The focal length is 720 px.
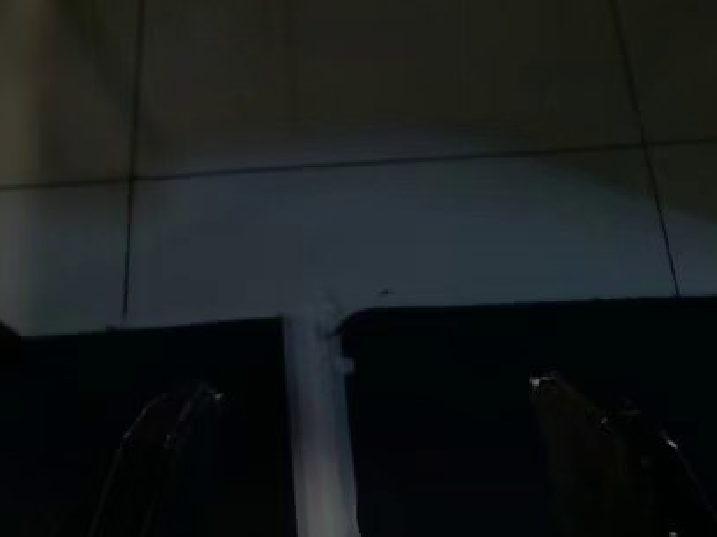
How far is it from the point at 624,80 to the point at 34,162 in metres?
0.670

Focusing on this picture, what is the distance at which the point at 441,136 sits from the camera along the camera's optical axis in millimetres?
802

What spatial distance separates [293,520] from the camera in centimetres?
62.1

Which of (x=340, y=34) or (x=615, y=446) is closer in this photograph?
(x=615, y=446)

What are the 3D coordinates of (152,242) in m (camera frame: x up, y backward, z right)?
(0.027, -0.748, -0.217)

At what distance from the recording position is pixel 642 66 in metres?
0.842

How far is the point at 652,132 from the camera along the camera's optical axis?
81.2 cm

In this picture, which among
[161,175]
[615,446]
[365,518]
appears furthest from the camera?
[161,175]

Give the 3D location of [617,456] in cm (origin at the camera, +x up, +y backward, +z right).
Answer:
(-2.3, -8.7, 3.1)

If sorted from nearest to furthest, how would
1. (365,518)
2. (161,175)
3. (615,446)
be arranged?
1. (615,446)
2. (365,518)
3. (161,175)

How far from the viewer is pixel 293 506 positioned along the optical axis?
0.624m

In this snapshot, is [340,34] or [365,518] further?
[340,34]

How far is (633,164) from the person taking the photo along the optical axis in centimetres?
80.0

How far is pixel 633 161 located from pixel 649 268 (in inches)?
5.23

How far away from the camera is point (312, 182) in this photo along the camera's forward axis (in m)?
0.777

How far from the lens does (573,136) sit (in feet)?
2.648

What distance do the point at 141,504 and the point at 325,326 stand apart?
63.0 centimetres

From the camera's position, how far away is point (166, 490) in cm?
7.7

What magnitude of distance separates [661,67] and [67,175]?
2.226ft

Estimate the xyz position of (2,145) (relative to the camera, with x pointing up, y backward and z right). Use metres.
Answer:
(0.141, -0.800, -0.406)

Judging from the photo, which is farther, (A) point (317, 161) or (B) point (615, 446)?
(A) point (317, 161)

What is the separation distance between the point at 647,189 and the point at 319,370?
0.404 meters

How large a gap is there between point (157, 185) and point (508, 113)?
15.54 inches
